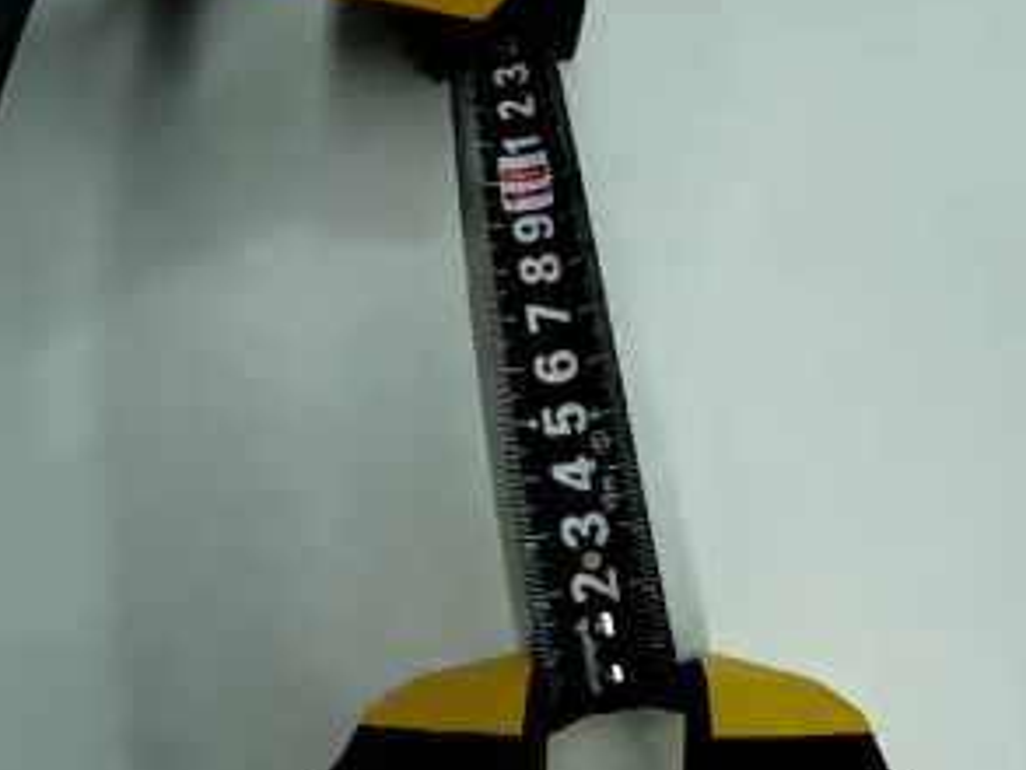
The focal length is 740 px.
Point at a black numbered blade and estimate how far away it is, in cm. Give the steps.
Location: (576, 509)
Edges: (489, 391), (613, 367)
Size in pixels = sqrt((613 - 489)**2 + (391 - 367)**2) = 126 px
Actual size ~ 2.1 cm
Depth = focal length * actual size / size in pixels = 740 * 2.1 / 126 = 12.3 cm
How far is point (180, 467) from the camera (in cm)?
13.9
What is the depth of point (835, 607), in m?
0.127
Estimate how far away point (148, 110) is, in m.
0.176
